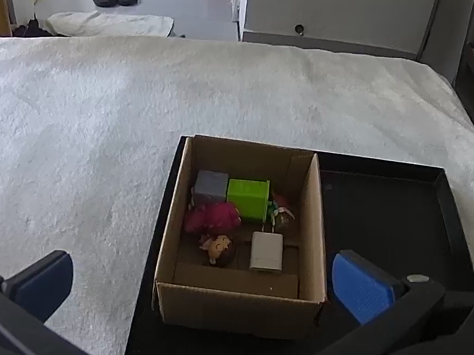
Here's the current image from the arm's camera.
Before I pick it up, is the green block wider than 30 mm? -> Yes
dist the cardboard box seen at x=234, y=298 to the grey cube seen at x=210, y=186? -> ~168 mm
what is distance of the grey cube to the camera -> ~466 mm
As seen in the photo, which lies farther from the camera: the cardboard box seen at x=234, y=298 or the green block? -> The green block
